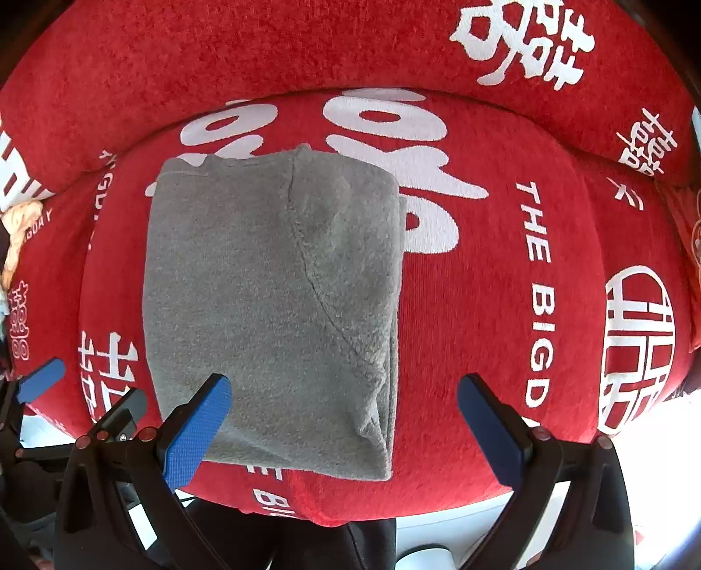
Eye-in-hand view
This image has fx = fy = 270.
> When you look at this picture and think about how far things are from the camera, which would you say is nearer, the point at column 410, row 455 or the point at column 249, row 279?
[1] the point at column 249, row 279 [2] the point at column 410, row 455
[1]
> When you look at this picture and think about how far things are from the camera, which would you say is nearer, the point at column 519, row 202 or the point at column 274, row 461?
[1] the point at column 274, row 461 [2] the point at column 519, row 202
[1]
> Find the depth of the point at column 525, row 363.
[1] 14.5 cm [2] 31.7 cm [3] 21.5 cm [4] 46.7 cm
[3]
